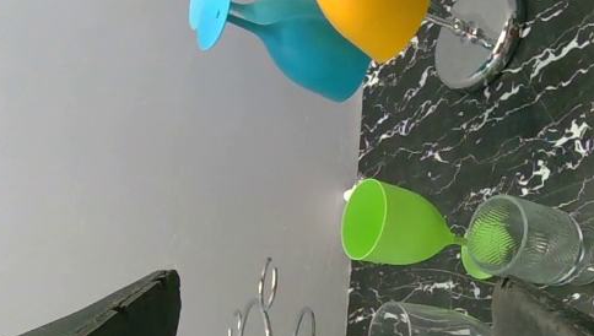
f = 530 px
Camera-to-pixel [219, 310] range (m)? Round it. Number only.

0.75

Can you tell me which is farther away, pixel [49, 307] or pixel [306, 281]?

pixel [306, 281]

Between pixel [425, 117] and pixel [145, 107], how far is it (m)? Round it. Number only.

0.40

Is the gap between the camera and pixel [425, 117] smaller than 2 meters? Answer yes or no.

Yes.

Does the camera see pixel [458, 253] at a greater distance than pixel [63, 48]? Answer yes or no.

No.

